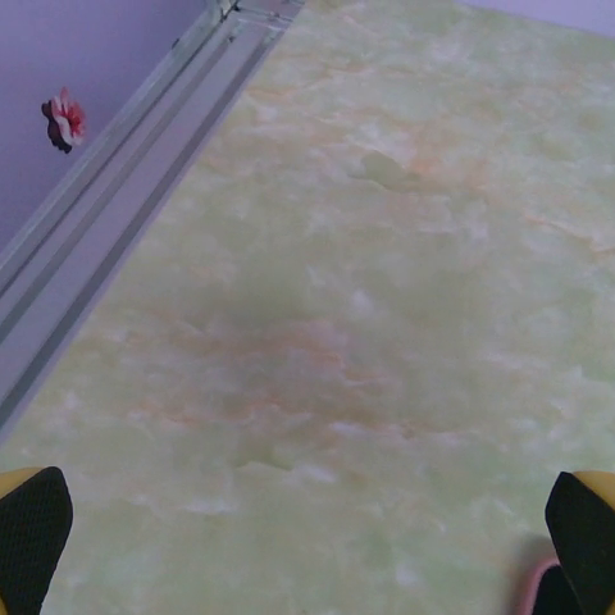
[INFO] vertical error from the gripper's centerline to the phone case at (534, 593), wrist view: Down: 12.2 cm.
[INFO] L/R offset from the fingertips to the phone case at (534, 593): Right: 8.9 cm.
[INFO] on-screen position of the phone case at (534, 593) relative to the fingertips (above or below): Below.
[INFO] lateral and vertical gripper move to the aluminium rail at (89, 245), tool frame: Left: 14.0 cm, down: 4.6 cm.
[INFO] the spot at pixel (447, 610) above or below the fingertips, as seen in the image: Below.
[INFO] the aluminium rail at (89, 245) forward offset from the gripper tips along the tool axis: 22.0 cm.
